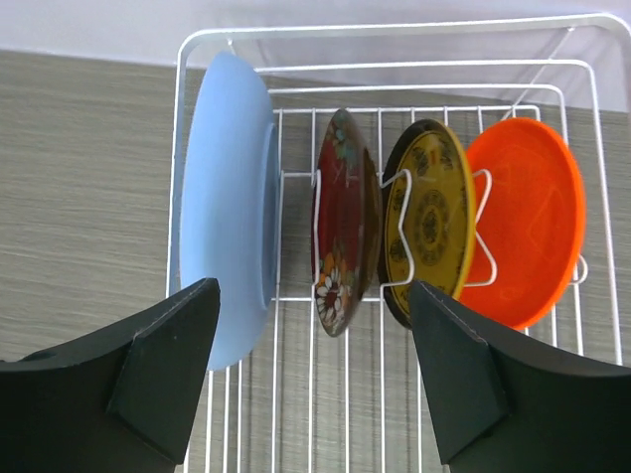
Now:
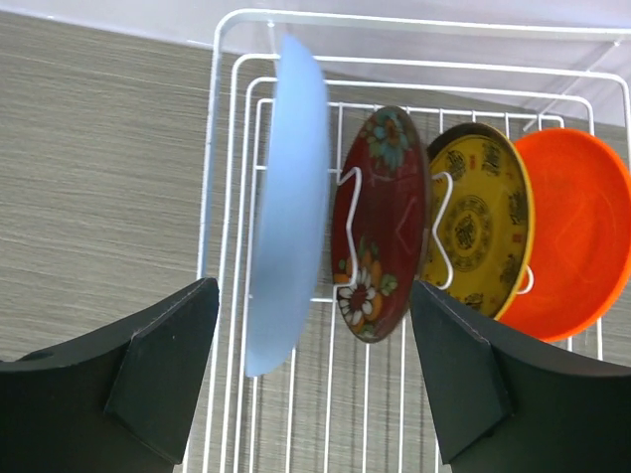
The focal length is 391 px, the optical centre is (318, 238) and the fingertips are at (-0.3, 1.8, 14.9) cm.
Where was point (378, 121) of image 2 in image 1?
[336, 124]
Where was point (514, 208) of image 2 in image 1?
[464, 200]
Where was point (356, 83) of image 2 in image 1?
[328, 89]
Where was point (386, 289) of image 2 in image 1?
[349, 285]
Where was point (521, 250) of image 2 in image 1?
[467, 241]
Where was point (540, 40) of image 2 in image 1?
[495, 32]
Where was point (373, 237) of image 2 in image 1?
[340, 236]
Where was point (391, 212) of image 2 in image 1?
[353, 210]
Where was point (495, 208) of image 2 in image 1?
[451, 201]
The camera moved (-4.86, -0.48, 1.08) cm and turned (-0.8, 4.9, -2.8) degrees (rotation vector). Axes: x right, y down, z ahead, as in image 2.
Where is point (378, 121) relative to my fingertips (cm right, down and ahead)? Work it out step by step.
Match in image 1: (336, 124)
Lens distortion: small
Corrected for the turn = (336, 124) rotated by (0.8, -4.9, 2.8) degrees = (308, 118)
Shift in x = 308 - 378 = -70 px
Pixels from centre = 308 - 318 = -10 px
Depth = (focal length × move right - pixels from centre × move ahead) / shift = (391 × (-4.86) - (-10) × 1.08) / (-70) = (-1900.26 - (-10.8)) / (-70) = -1889.46 / (-70) = 27.0 cm
Right of the camera = (x - centre x) × depth / focal length = (378 - 318) × 27.0 / 391 = 4.1 cm
Down from the camera = (y - centre y) × depth / focal length = (121 - 238) × 27.0 / 391 = -8.1 cm
Offset = (right, down, depth) - fingertips = (4.1, -8.1, 27.0) - (-0.3, 1.8, 14.9) = (4.4, -9.9, 12.1) cm
Between the fingers? no
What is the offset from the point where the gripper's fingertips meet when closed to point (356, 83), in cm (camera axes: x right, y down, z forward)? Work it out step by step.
Match in image 1: (328, 89)
Lens distortion: small
Corrected for the turn = (328, 89) rotated by (0.8, -4.9, 2.8) degrees = (302, 82)
Shift in x = 302 - 356 = -54 px
Pixels from centre = 302 - 318 = -16 px
Depth = (focal length × move right - pixels from centre × move ahead) / shift = (391 × (-4.86) - (-16) × 1.08) / (-54) = (-1900.26 - (-17.28)) / (-54) = -1882.98 / (-54) = 34.9 cm
Right of the camera = (x - centre x) × depth / focal length = (356 - 318) × 34.9 / 391 = 3.4 cm
Down from the camera = (y - centre y) × depth / focal length = (83 - 238) × 34.9 / 391 = -13.8 cm
Offset = (right, down, depth) - fingertips = (3.4, -13.8, 34.9) - (-0.3, 1.8, 14.9) = (3.7, -15.6, 20.0) cm
Between the fingers? no
